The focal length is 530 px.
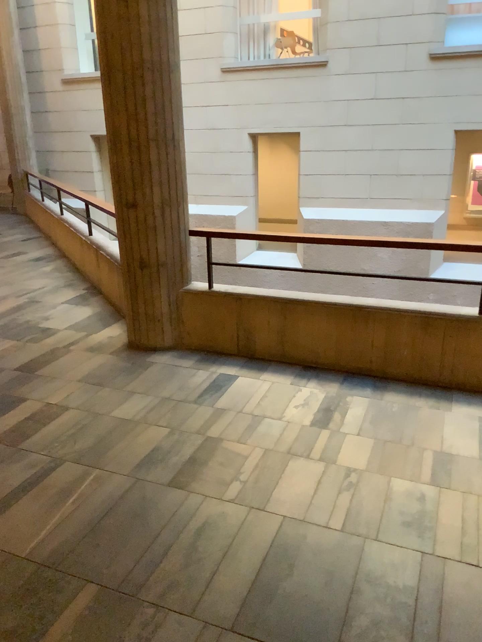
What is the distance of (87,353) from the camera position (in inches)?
160

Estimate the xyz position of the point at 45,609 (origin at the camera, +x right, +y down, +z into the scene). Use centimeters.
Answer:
(-69, 105, 189)

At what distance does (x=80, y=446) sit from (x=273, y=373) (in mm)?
1404

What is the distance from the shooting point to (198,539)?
219 cm

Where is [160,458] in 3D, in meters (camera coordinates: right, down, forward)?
(-0.41, 0.75, 2.74)

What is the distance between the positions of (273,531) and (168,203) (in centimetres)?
240

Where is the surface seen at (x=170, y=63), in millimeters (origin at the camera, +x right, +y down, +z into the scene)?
(-454, -1651, 3494)

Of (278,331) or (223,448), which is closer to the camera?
(223,448)

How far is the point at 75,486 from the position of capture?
8.32ft

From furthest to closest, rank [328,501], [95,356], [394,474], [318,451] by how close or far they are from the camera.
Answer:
[95,356]
[318,451]
[394,474]
[328,501]

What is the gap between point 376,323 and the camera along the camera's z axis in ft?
11.6

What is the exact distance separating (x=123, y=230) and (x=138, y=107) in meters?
0.84

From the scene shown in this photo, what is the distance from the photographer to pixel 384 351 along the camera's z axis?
11.6 feet

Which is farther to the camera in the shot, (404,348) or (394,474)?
(404,348)

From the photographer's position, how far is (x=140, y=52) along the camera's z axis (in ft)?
11.3

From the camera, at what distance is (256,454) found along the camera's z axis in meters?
2.78

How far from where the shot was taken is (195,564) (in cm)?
207

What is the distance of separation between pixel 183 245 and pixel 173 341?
743 mm

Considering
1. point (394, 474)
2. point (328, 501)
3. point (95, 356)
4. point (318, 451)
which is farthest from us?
point (95, 356)

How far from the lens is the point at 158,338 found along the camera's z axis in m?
4.09

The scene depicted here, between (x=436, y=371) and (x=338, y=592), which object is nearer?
(x=338, y=592)

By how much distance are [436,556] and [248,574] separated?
74cm

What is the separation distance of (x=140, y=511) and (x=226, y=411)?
956mm
